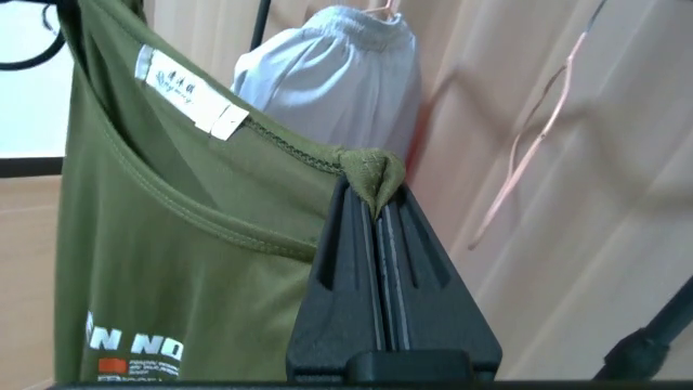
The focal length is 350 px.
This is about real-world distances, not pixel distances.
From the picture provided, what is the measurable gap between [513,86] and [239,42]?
69.8 cm

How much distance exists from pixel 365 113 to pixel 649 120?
14.49 inches

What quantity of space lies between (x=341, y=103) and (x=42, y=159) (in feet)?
5.759

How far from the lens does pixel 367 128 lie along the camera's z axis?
1.780ft

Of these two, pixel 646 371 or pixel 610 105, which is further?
pixel 610 105

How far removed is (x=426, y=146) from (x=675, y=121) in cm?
33.9

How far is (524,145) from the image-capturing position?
541 mm

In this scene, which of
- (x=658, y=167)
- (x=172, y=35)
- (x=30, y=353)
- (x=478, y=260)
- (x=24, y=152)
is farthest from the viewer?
(x=24, y=152)

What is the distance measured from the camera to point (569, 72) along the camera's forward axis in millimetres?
491

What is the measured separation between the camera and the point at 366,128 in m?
0.541

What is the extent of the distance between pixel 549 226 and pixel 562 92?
19.8cm

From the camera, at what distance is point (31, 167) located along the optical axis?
5.009ft

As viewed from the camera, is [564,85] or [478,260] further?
[478,260]

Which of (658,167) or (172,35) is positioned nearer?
(658,167)

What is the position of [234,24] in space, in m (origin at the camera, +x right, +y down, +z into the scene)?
(-0.291, -0.453, 0.925)

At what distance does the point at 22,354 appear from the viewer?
2.937 feet

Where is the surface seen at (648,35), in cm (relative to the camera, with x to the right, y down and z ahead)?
(37.7, -20.0, 43.4)

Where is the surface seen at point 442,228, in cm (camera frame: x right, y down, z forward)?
(18.1, 6.0, 65.4)

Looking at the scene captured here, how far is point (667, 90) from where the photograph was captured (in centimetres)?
43.0

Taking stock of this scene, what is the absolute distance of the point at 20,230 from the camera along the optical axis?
1230 mm

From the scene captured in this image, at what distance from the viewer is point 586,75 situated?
18.83 inches

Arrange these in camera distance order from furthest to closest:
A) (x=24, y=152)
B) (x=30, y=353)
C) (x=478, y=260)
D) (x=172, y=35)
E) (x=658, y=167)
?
(x=24, y=152) → (x=172, y=35) → (x=30, y=353) → (x=478, y=260) → (x=658, y=167)

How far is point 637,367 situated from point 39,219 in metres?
1.724
